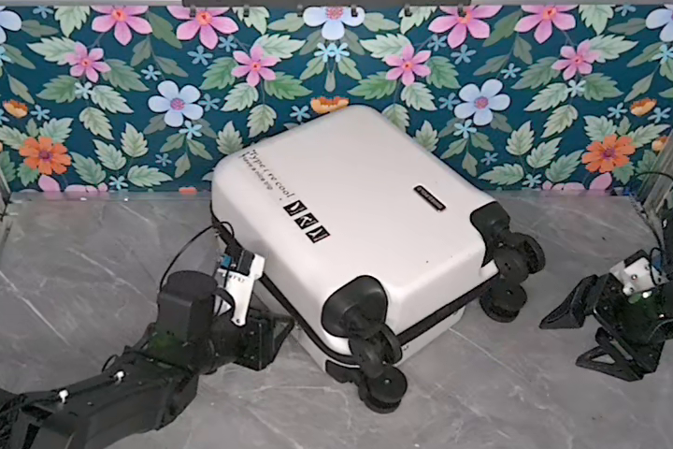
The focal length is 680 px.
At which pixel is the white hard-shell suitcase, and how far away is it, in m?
(355, 226), 0.901 m
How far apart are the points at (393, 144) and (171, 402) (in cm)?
52.4
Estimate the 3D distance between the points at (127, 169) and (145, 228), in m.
0.119
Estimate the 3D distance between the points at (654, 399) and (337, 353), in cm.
47.4
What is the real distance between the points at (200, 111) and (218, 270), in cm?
40.8
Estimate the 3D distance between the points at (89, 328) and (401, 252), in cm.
49.6
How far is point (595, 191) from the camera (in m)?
1.267
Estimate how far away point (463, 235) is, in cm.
89.9
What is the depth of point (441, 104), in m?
1.119
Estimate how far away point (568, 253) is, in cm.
114.3
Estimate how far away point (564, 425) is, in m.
0.947
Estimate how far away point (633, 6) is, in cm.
98.6
